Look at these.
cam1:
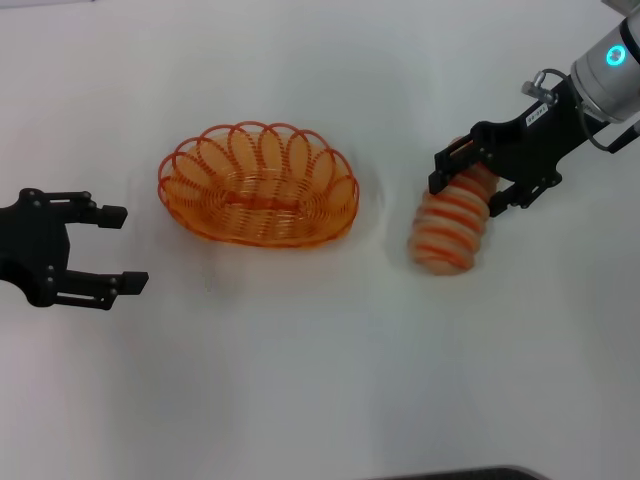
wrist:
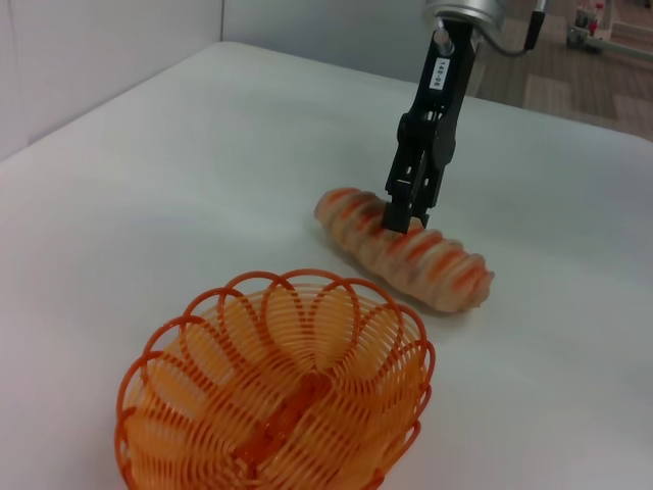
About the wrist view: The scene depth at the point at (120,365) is 365 millimetres.
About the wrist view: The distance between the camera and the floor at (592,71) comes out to 3084 millimetres.
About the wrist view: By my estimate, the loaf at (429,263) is 422 millimetres from the camera.
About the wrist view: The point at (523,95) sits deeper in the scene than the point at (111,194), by 2156 millimetres.
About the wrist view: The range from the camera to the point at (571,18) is 3850 millimetres.
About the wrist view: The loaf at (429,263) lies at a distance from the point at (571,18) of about 3991 millimetres.
